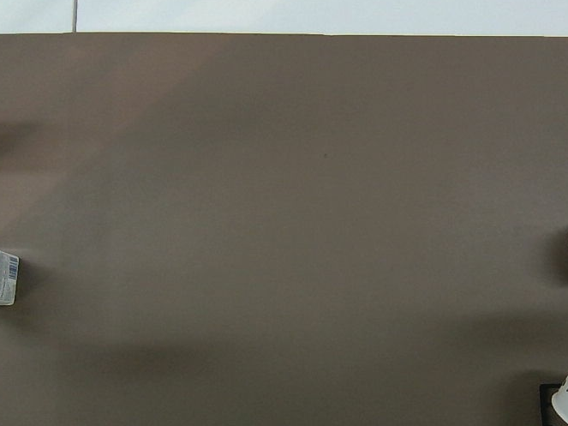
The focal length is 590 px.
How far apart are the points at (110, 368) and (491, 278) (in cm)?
56.7
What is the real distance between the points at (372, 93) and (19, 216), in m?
0.558
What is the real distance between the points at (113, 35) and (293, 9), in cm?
27.8
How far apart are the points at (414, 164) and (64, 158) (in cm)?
52.2
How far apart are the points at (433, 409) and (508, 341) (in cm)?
14.5
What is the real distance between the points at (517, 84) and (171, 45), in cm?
52.8
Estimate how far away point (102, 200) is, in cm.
87.4
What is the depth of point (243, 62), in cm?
89.1
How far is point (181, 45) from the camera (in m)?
0.893
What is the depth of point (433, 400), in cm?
84.1
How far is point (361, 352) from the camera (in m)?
0.846
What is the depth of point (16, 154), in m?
0.880
